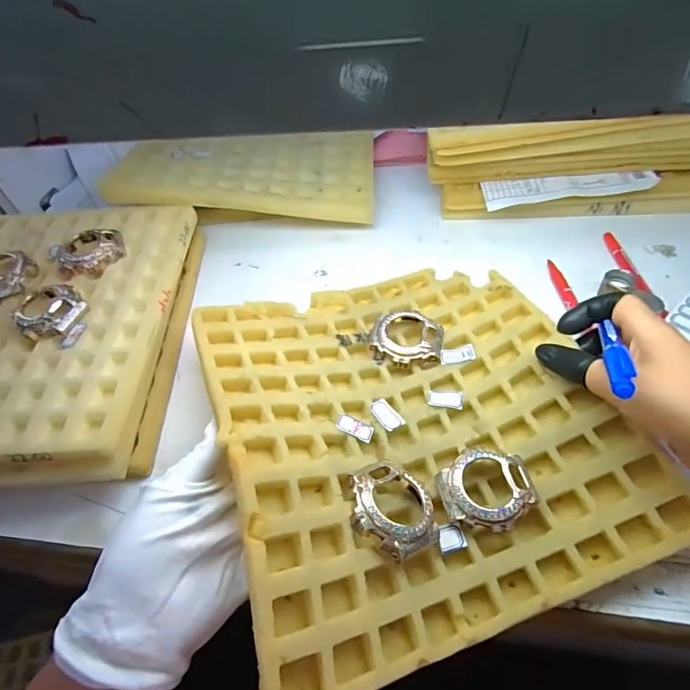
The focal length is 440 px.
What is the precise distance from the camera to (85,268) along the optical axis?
14.52 inches

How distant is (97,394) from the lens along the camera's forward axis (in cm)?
30.4

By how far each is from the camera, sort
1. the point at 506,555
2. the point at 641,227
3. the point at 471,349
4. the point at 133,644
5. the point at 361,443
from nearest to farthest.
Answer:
the point at 133,644 < the point at 506,555 < the point at 361,443 < the point at 471,349 < the point at 641,227

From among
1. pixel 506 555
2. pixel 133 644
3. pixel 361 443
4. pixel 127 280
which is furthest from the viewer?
pixel 127 280

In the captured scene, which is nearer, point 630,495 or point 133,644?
point 133,644

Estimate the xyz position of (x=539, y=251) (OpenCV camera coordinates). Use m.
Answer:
(0.182, -0.087, 0.414)

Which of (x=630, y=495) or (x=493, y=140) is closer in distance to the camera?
(x=630, y=495)

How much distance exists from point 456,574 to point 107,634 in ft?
0.573

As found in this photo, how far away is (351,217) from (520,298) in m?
0.184

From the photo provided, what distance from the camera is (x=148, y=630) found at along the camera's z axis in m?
0.210

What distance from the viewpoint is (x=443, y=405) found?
0.310m

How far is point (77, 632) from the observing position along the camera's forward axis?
20.5 centimetres

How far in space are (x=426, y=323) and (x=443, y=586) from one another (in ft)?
0.586

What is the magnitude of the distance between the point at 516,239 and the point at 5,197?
520 mm

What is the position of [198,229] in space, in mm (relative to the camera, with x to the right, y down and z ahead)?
(-145, -114, 436)

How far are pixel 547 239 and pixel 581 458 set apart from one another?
0.233 metres

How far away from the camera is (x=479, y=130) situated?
14.11 inches

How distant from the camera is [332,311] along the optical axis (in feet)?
1.218

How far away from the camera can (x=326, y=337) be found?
0.346 metres

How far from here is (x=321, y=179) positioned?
1.486ft

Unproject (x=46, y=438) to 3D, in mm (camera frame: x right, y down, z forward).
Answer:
(-191, 60, 283)

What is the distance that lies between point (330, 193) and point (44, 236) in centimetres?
27.3

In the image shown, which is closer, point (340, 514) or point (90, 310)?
point (340, 514)
